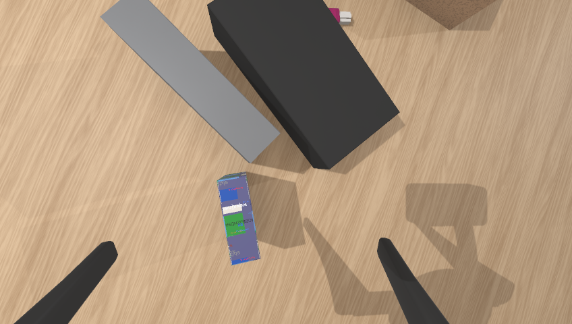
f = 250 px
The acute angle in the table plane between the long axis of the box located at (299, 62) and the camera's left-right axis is 52 degrees.
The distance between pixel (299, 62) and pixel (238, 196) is 13.7 centimeters.
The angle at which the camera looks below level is 81 degrees.
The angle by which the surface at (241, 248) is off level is 0 degrees.
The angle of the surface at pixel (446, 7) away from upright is 0 degrees.
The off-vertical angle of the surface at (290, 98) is 90 degrees.
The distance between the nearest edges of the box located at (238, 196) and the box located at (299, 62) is 6.5 centimeters.
